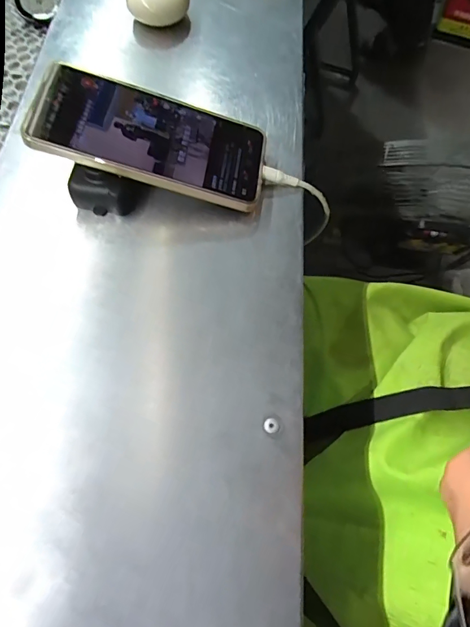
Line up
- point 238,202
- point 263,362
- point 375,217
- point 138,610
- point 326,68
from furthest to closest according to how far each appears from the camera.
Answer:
point 326,68, point 375,217, point 238,202, point 263,362, point 138,610

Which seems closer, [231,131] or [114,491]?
[114,491]

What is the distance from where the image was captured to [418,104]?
1544 mm

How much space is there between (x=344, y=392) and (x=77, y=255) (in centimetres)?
27.5

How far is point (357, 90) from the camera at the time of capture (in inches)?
58.50

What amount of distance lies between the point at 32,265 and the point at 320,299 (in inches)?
10.82

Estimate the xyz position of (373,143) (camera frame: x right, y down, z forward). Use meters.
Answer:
(0.529, -0.652, 1.519)

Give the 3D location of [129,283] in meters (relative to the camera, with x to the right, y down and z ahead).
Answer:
(-0.073, -0.021, 0.275)

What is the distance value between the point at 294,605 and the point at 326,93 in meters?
1.614

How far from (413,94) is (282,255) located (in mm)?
1567

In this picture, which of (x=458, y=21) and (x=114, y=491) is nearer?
(x=114, y=491)

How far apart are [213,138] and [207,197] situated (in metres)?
0.052

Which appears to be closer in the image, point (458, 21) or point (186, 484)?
point (186, 484)

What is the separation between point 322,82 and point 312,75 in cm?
4.7

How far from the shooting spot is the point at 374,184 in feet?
2.398

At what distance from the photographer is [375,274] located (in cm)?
102.5

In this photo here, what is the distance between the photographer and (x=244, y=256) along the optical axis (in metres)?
0.289

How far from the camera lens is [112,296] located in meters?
0.274

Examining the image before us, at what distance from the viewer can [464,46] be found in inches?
63.38

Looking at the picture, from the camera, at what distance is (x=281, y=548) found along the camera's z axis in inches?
8.59

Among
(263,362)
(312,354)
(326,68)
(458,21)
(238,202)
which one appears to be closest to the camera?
(263,362)

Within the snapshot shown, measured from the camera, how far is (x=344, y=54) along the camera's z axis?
4.637 ft

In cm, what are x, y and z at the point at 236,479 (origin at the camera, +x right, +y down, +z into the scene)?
(0.1, 9.8, 23.3)
